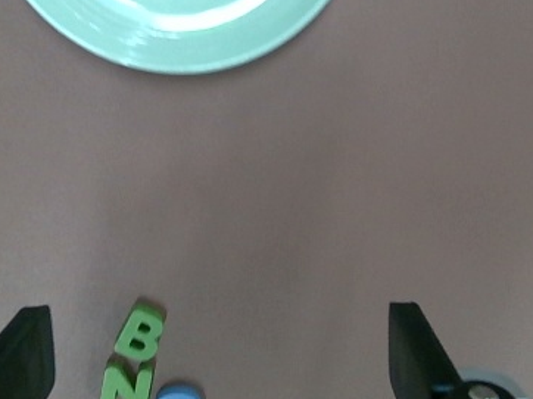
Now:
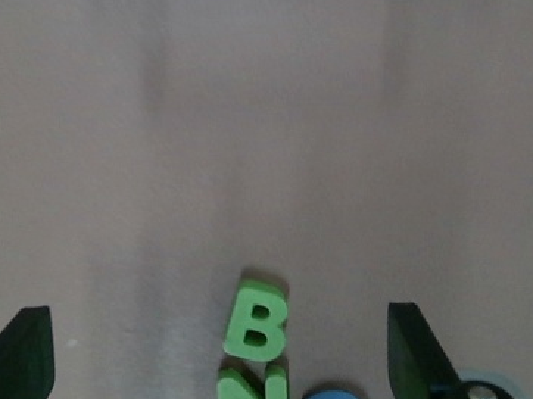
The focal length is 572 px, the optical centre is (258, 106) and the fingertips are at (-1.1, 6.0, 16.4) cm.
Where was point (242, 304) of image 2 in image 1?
[133, 320]
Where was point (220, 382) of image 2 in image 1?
[106, 369]
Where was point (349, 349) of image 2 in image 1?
[199, 359]
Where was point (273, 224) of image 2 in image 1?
[164, 271]
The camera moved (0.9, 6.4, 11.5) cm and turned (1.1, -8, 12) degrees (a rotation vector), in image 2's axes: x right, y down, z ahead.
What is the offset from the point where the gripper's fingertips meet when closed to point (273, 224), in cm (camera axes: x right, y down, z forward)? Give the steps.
Same point in image 1: (164, 271)
Lens distortion: small
With the camera's turn undone = (164, 271) rotated by (-1.1, 8, -12) degrees = (281, 289)
Shift in y = 289 - 224 = 65 px
Pixels from centre = 289 - 106 = 183 px
Depth = (focal length * move down - pixels from centre * move ahead) / shift = (572 * 6.4 - 183 * 11.5) / 65 = (3660.8 - 2104.5) / 65 = 1556.3 / 65 = 23.9 cm
Right of the camera = (x - centre x) * depth / focal length = (273 - 258) * 23.9 / 572 = 0.6 cm
Down from the camera = (y - centre y) * depth / focal length = (224 - 106) * 23.9 / 572 = 4.9 cm
From the fingertips = (right, down, depth) - fingertips = (0.6, 4.9, 23.9) - (-1.1, 6.0, 16.4) = (1.7, -1.1, 7.5) cm
Between the fingers? no
